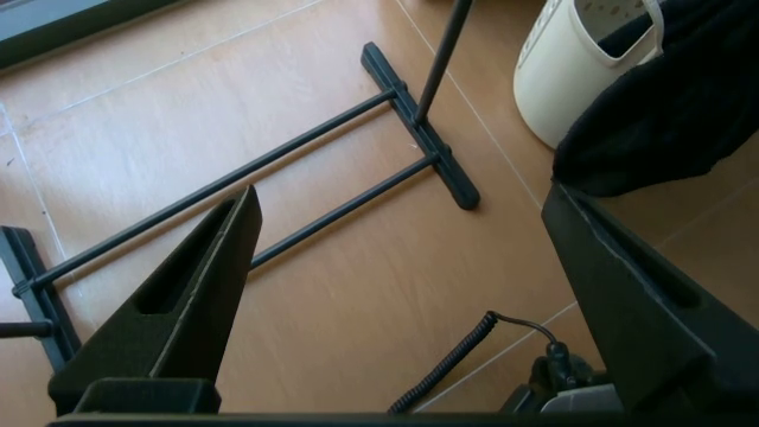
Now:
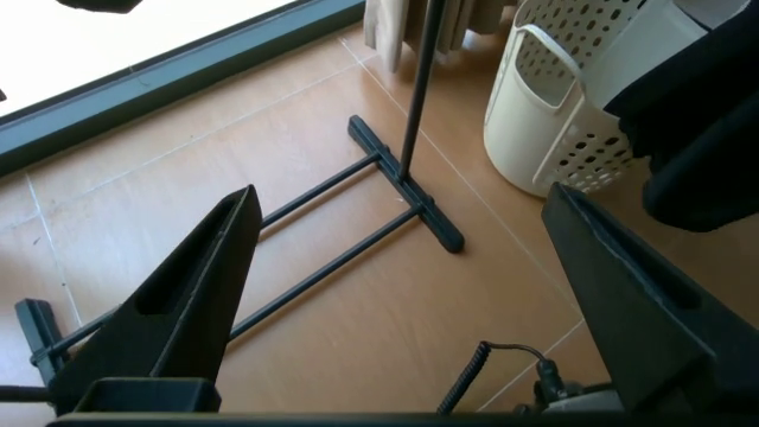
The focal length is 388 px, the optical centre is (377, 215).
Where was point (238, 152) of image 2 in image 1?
[236, 75]
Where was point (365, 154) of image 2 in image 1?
[379, 91]
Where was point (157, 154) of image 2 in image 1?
[142, 71]
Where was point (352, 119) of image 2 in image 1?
[367, 47]
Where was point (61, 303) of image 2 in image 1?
[42, 232]
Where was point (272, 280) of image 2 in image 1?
[269, 224]
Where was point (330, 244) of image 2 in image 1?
[333, 190]
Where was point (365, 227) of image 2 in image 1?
[373, 173]
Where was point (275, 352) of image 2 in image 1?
[270, 300]
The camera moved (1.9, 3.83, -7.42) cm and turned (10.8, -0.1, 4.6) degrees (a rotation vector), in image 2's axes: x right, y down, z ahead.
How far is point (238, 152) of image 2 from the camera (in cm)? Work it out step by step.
Match in image 1: (236, 75)
Lens distortion: small
With the camera's turn undone = (236, 75) rotated by (-10.8, 0.1, -4.6) degrees = (236, 164)
Disparity in y = 164 - 152 = 12 px
Pixels from centre = 164 - 215 = -51 px
Depth = (focal length * move down - pixels from centre * move ahead) / disparity = (388 * 3.83 - (-51) * (-7.42)) / 12 = (1486.04 - 378.42) / 12 = 1107.62 / 12 = 92.3 cm
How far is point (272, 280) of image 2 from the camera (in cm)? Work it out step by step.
Match in image 1: (269, 224)
Lens distortion: small
With the camera's turn undone = (269, 224) rotated by (-10.8, 0.1, -4.6) degrees = (271, 307)
Disparity in y = 307 - 280 = 27 px
Pixels from centre = 307 - 215 = 92 px
Depth = (focal length * move down - pixels from centre * move ahead) / disparity = (388 * 3.83 - 92 * (-7.42)) / 27 = (1486.04 - (-682.64)) / 27 = 2168.68 / 27 = 80.3 cm
